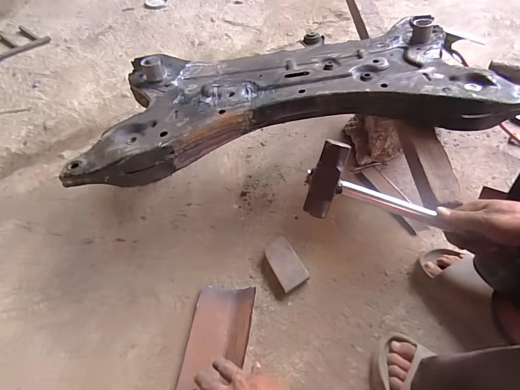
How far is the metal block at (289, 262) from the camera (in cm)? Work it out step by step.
Opposite edges: (271, 242), (298, 288)
Real span ≈ 11.1 cm
Span in pixels = sqrt((298 - 271)^2 + (288 - 242)^2) = 53 px
Focal length ≈ 320 px
Depth = focal length * real span / span in pixels = 320 * 11.1 / 53 = 67.0 cm
